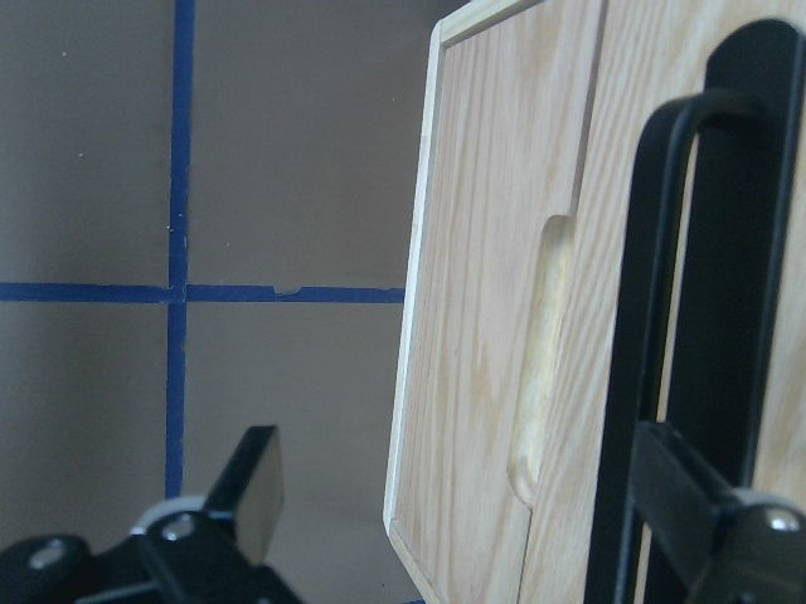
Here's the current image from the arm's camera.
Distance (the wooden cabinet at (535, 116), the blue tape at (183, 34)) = 19.4cm.
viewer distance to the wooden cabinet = 25.5cm.
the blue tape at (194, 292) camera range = 33.8cm.
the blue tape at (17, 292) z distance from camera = 30.7cm.
